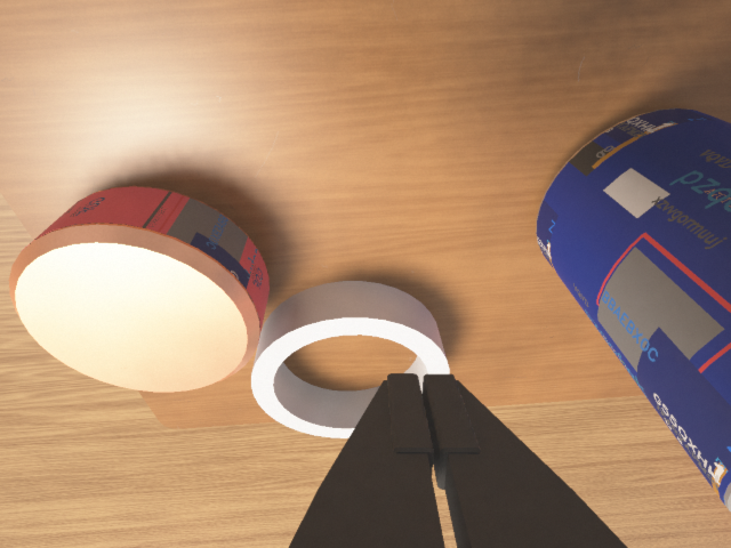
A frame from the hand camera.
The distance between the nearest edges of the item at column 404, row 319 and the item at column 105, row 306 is 0.5 cm.
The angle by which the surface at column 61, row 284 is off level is 0°.
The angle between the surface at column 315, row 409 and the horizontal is 90°.
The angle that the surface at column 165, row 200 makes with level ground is 90°.
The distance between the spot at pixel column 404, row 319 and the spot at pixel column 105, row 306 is 11.3 cm.
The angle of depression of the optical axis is 51°.
